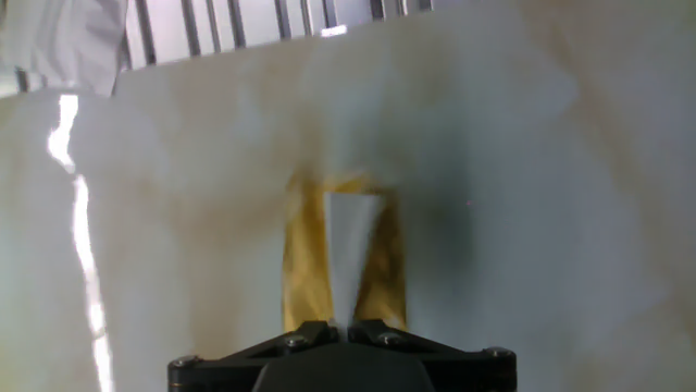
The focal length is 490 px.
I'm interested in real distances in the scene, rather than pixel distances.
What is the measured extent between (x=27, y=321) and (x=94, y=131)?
17.4 cm

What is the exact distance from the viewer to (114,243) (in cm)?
41.2

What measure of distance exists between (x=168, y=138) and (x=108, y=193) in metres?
0.07

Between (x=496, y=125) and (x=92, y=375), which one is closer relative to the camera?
(x=496, y=125)

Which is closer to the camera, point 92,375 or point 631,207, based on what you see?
point 631,207

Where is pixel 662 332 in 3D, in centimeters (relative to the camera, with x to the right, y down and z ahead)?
(24.7, 11.2, 39.0)

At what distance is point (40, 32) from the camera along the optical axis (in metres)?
0.40

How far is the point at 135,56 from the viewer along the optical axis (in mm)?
401

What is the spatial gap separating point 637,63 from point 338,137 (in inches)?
9.33

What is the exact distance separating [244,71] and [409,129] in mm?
141

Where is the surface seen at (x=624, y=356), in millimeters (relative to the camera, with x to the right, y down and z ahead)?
(218, 131, 393)

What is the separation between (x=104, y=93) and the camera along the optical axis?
404 millimetres

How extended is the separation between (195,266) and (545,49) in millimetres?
330

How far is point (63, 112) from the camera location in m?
0.41

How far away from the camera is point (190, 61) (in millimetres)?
399

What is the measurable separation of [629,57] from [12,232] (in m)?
0.52

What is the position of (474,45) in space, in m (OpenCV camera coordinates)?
(0.096, -0.114, 0.385)

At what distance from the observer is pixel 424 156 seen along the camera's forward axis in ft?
1.29

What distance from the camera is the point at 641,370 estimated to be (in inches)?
15.46

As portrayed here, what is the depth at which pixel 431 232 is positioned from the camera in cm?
39.6
